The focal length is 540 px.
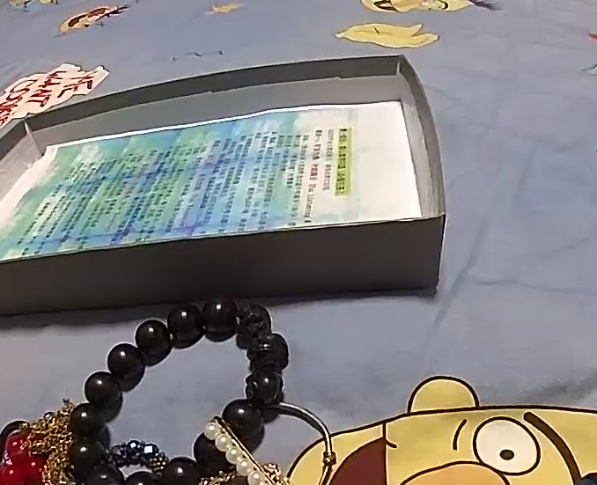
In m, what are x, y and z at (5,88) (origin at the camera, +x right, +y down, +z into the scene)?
(-0.346, -0.194, 0.560)

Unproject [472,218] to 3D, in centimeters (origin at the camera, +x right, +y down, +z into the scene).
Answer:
(8.3, -1.3, 25.3)

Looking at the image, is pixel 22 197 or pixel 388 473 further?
pixel 22 197

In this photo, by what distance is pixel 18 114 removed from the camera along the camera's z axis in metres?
0.48

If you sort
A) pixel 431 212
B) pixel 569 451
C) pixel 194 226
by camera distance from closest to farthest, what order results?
pixel 569 451
pixel 431 212
pixel 194 226

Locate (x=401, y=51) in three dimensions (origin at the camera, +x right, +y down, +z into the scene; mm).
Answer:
(86, -170, 449)

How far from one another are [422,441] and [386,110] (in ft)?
0.78

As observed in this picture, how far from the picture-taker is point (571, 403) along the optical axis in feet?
0.55

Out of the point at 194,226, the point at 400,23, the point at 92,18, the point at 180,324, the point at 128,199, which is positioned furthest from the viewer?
the point at 92,18

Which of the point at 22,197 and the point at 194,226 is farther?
the point at 22,197

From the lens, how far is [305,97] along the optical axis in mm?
364

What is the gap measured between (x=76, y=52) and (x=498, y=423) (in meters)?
0.64

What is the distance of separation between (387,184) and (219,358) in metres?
0.13

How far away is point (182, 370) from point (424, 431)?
0.315 feet

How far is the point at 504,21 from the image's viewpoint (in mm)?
516

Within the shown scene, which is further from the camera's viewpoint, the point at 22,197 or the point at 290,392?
the point at 22,197

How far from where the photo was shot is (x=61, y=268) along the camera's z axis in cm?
22.0

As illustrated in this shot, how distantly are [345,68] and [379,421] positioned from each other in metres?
0.25

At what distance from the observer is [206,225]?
10.94 inches

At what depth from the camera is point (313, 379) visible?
194 millimetres

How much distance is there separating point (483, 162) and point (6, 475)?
0.28 metres

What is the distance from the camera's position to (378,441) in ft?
0.57

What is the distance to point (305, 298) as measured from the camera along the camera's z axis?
0.22 meters
